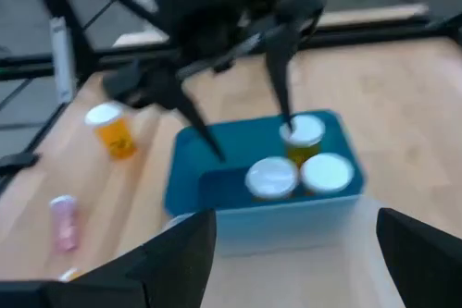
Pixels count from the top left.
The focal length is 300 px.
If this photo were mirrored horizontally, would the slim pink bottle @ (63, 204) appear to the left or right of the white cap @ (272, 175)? right
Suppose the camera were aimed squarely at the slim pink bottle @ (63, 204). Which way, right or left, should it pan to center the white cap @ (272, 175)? right
